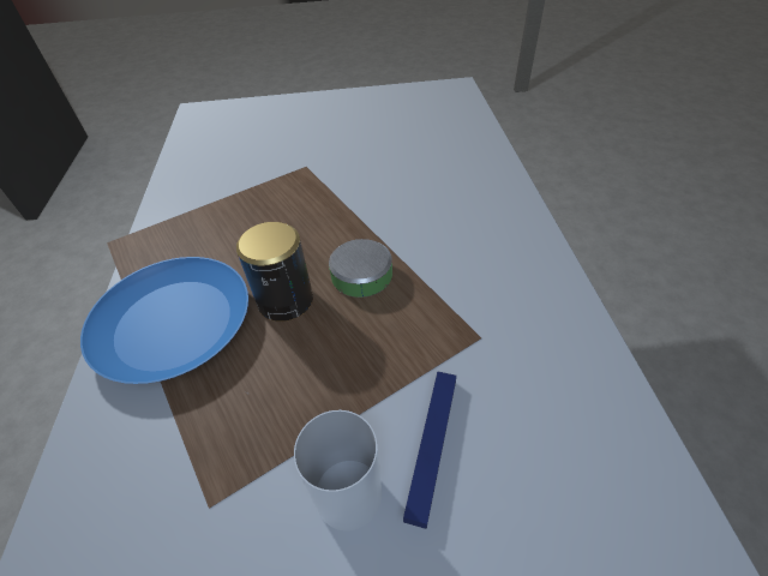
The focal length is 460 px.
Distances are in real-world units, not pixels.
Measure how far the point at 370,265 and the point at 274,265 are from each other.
About 138 mm
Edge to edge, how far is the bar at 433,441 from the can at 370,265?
About 146 mm
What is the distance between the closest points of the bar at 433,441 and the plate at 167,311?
About 241 mm
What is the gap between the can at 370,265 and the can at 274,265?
About 30 mm
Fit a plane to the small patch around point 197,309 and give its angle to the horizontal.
About 0°
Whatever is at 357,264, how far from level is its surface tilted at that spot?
About 0°
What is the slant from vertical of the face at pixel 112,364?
About 56°
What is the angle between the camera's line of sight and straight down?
About 42°
